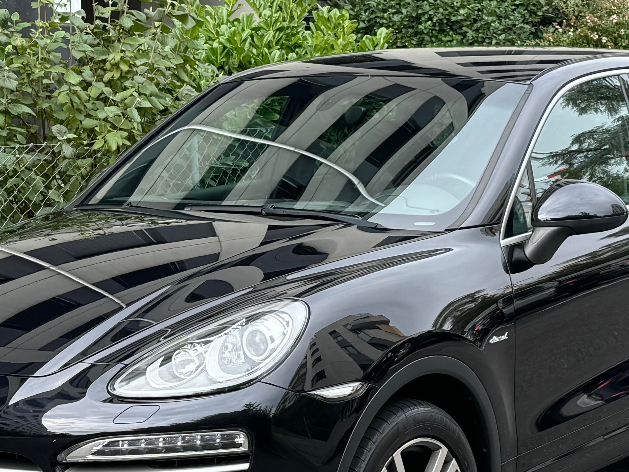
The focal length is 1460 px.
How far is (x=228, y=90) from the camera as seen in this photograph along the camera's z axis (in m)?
5.66

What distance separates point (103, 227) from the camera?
4.80 metres

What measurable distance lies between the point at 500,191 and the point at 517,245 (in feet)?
0.61

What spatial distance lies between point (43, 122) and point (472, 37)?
7.88 m

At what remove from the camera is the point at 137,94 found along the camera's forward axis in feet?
24.7

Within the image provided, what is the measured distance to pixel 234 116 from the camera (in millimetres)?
5402

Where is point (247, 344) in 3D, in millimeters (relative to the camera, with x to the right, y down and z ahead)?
(-177, 285, 3833)

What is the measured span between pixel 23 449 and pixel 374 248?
1.24 metres

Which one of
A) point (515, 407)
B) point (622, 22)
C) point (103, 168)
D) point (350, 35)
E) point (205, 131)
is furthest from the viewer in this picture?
point (622, 22)

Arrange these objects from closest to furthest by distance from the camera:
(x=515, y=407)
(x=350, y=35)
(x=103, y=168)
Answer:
(x=515, y=407) → (x=103, y=168) → (x=350, y=35)

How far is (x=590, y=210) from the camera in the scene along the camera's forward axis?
4513 mm

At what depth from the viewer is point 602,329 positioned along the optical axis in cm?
489

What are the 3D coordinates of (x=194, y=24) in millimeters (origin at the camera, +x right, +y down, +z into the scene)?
(-682, -1201, 8350)

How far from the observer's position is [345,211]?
4.70 metres

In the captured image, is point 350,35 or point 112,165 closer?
point 112,165

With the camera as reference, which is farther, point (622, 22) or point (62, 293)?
point (622, 22)

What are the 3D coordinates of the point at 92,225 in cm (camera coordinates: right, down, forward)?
(-74, -4, 485)

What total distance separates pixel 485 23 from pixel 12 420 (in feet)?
37.5

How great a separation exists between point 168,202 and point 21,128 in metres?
2.54

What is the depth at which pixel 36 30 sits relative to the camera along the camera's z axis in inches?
295

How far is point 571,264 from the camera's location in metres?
4.76

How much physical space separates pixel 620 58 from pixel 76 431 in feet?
9.48

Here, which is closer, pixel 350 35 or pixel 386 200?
pixel 386 200
